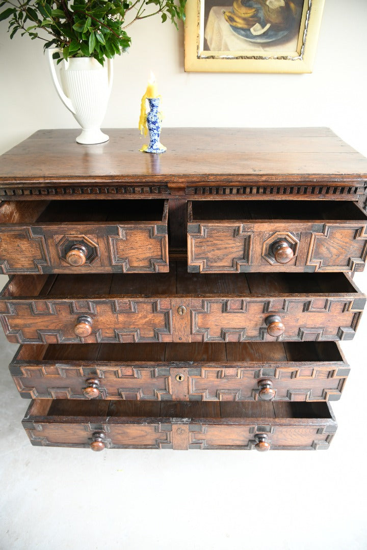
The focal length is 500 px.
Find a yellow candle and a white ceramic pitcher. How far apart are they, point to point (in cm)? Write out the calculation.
Yellow candle: pixel (143, 107), depth ~ 142.7 cm
White ceramic pitcher: pixel (84, 92), depth ~ 144.2 cm
Difference across the image ~ 17.6 cm
Depth difference = 144.2 - 142.7 = 1.5 cm
Distance = sqrt(difference across the image**2 + depth difference**2) = sqrt(17.6**2 + 1.5**2) = 17.7 cm
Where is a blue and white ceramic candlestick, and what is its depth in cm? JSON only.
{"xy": [154, 128], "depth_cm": 143.2}
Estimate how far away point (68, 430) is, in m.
1.675
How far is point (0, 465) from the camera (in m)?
1.752
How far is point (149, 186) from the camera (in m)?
1.342
